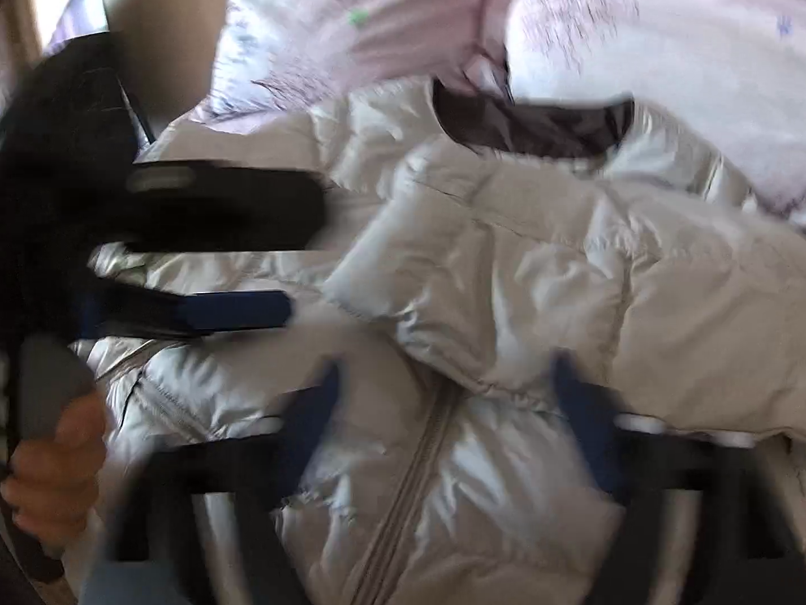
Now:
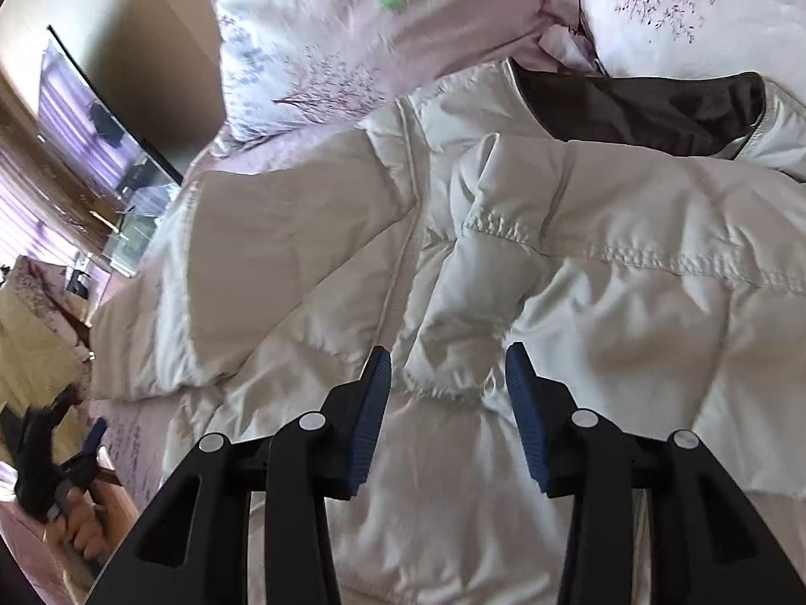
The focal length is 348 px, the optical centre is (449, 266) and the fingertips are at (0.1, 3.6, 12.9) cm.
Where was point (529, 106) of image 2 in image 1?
[435, 111]
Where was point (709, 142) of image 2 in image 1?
[579, 148]
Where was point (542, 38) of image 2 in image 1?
[465, 65]
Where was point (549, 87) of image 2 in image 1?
[453, 98]
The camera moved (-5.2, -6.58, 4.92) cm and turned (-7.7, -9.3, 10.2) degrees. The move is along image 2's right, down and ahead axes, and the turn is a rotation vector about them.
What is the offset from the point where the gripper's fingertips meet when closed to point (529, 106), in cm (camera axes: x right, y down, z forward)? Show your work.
Match in image 1: (435, 111)
Lens distortion: too large to triangulate
Depth ~ 22.7 cm
Right of the camera ~ 5.7 cm
Down from the camera ~ -11.5 cm
Offset = (right, down, depth) - fingertips = (5.7, -11.5, 22.7) - (0.1, 3.6, 12.9) = (5.6, -15.1, 9.8) cm
Between the fingers? no
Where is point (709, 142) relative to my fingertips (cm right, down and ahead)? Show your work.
Match in image 1: (579, 148)
Lens distortion: too large to triangulate
Depth ~ 17.3 cm
Right of the camera ~ 17.4 cm
Down from the camera ~ -8.3 cm
Offset = (right, down, depth) - fingertips = (17.4, -8.3, 17.3) - (0.1, 3.6, 12.9) = (17.3, -11.9, 4.4) cm
Between the fingers? no
